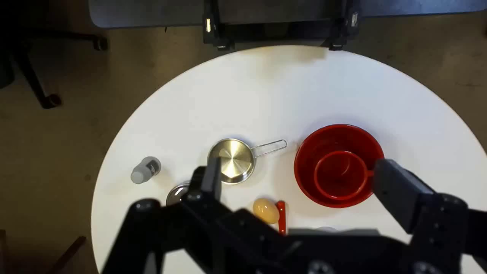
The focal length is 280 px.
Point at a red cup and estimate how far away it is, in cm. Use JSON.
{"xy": [342, 174], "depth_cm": 56.6}
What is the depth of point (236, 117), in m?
0.583
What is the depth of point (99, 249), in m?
0.698
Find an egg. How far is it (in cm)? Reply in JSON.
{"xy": [264, 208], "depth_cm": 57.9}
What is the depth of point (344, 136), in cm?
53.4
